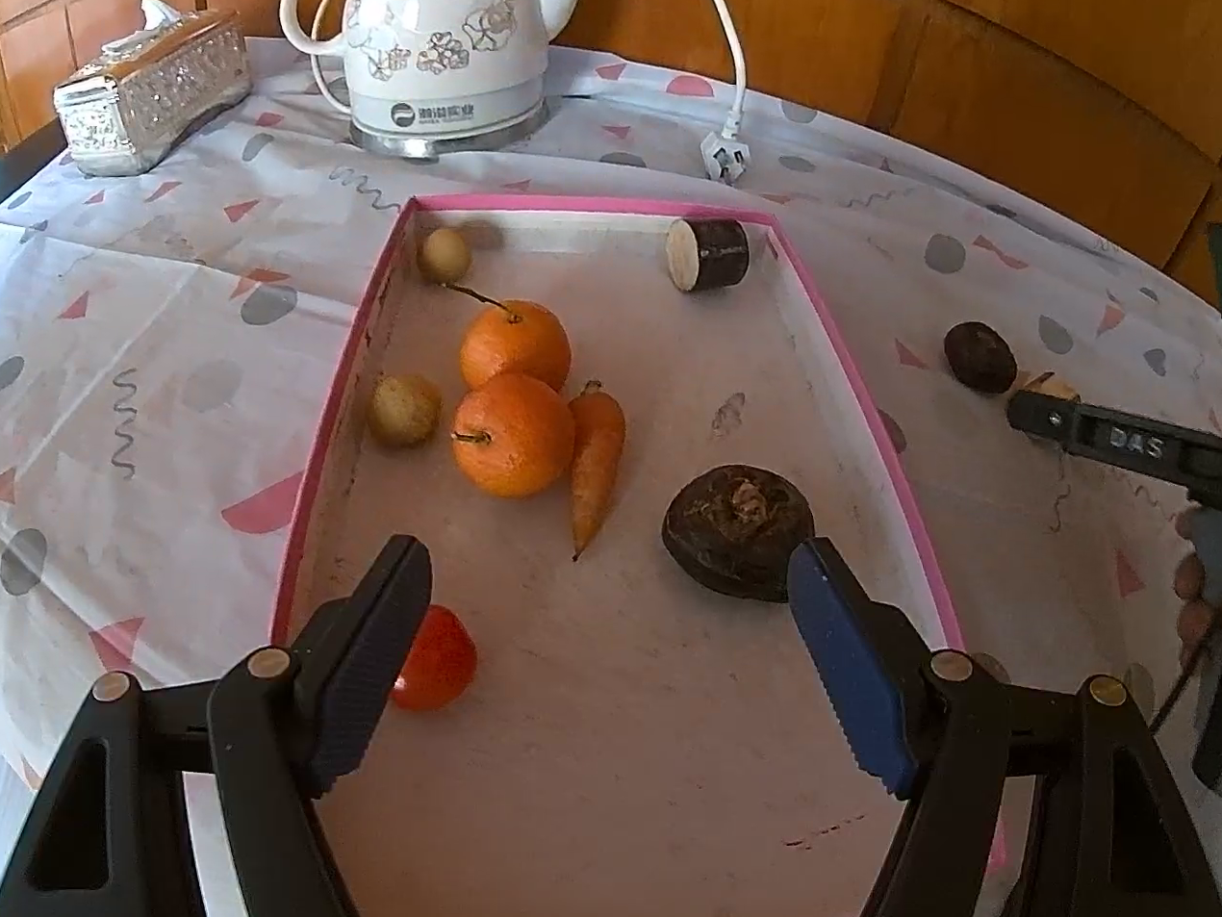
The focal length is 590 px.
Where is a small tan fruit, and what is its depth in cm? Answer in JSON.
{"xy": [407, 404], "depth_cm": 18.8}
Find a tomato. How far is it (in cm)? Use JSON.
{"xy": [439, 665], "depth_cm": 13.1}
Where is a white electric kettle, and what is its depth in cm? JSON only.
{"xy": [449, 18], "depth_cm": 30.1}
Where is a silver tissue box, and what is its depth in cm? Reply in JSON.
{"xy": [156, 83], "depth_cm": 32.7}
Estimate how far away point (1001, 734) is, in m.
0.05
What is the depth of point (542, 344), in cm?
20.3
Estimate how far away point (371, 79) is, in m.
0.33
